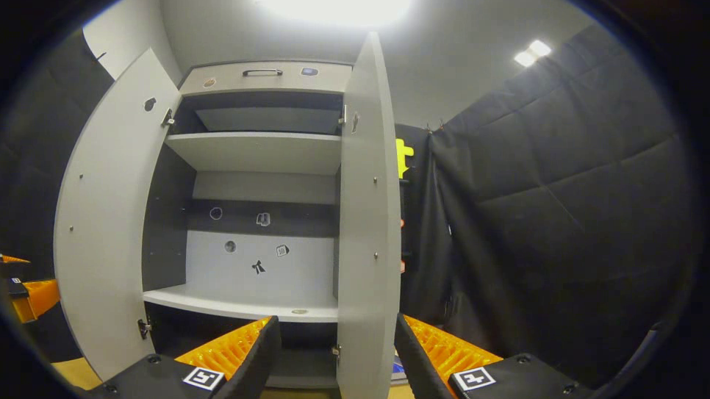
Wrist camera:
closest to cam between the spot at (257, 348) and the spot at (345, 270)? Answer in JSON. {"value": "spot at (257, 348)"}
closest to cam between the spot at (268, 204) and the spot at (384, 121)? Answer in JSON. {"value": "spot at (384, 121)"}
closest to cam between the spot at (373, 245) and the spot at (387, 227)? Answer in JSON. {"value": "spot at (387, 227)"}
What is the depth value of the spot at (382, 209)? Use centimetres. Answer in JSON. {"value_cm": 24}
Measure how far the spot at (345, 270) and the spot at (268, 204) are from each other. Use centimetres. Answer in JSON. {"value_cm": 43}
